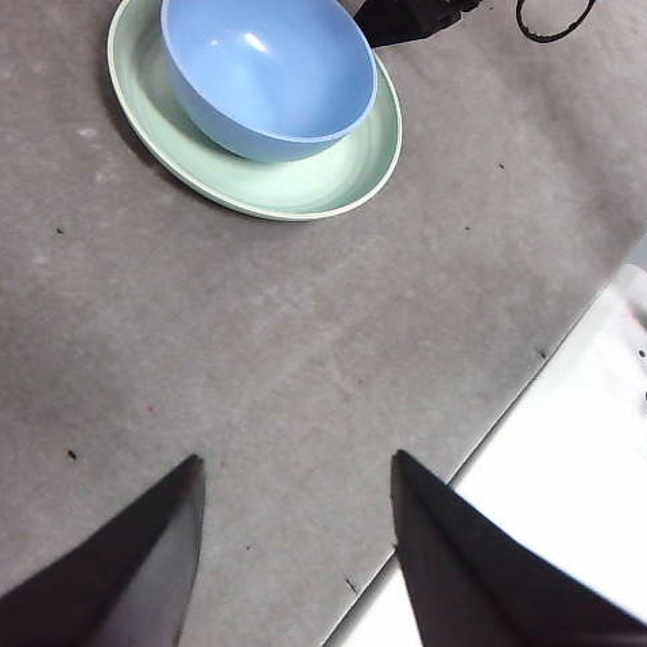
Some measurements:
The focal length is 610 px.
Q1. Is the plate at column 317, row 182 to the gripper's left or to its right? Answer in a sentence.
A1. From the hand's current position, the plate at column 317, row 182 is to the right.

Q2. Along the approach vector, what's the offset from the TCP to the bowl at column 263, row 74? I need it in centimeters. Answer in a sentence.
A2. The forward distance from the fingertips along the tool axis to the bowl at column 263, row 74 is 35.9 cm.

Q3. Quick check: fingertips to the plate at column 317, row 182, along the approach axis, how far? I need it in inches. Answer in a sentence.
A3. The gripper's remaining advance to be level with the plate at column 317, row 182 is 12.5 in.

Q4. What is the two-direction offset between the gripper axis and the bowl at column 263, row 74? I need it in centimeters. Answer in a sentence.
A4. To line the gripper up with the bowl at column 263, row 74 in its own frame, it should move 2.7 cm to the left and 8.4 cm up.

